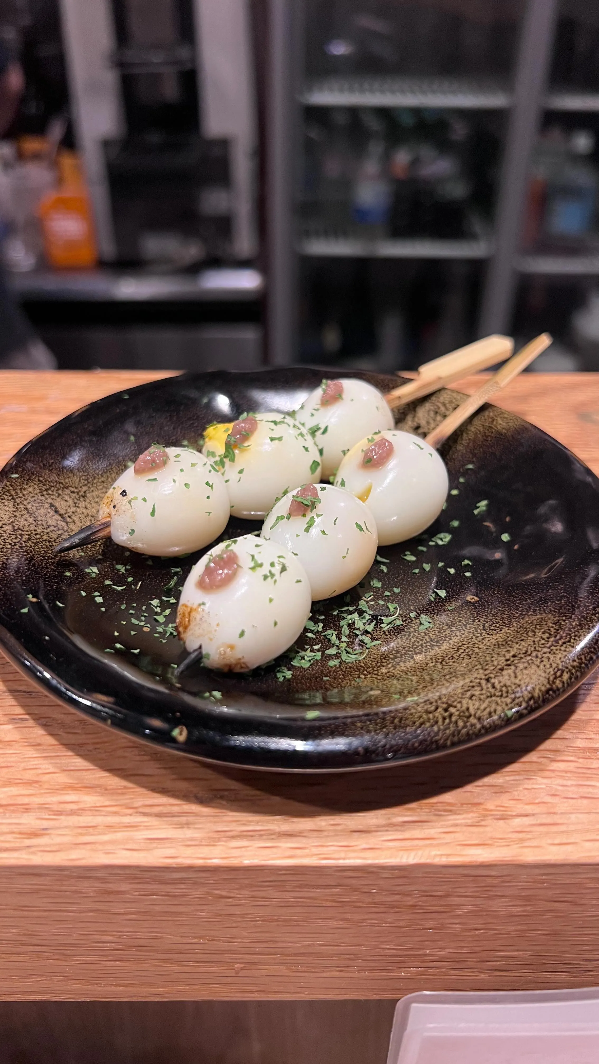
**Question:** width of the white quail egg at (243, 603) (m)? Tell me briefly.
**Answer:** Roughly 0.025 m.

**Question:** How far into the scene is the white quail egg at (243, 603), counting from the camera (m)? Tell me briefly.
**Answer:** That's 0.217 m.

